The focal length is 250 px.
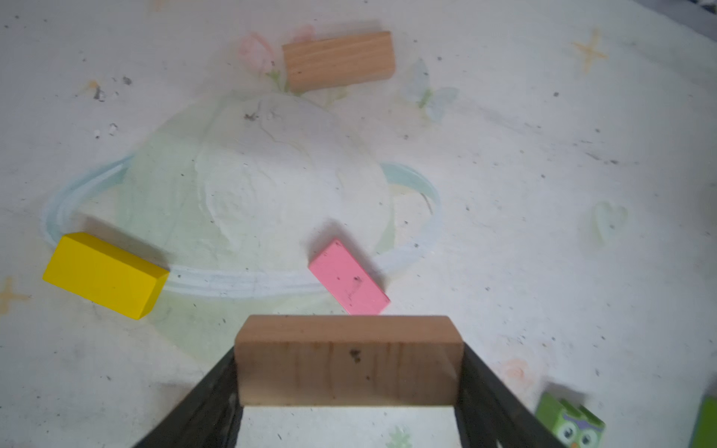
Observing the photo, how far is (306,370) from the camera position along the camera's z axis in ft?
0.270

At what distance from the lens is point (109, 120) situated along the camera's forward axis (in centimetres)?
16.8

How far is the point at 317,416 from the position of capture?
0.200 metres

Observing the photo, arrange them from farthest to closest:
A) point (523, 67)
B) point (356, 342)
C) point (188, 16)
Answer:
point (523, 67) → point (188, 16) → point (356, 342)

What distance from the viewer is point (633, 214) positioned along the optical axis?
0.741 feet

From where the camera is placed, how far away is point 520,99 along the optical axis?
20.5cm

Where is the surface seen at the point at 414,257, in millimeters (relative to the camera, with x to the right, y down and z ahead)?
(52, 31, 202)

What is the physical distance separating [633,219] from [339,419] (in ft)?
0.996

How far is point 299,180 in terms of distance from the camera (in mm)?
186

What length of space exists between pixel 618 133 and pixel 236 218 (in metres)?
0.325

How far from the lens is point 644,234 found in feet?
0.751

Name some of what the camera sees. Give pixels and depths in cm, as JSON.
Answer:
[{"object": "spare tan bar", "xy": [337, 62], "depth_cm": 17.2}]

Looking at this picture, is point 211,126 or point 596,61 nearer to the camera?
point 211,126

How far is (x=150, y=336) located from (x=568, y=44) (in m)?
0.388

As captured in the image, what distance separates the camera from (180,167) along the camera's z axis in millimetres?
176

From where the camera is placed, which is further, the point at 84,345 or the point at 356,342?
the point at 84,345

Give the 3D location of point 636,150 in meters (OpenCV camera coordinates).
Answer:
(0.253, -0.053, 0.222)

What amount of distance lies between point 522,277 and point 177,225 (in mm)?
275
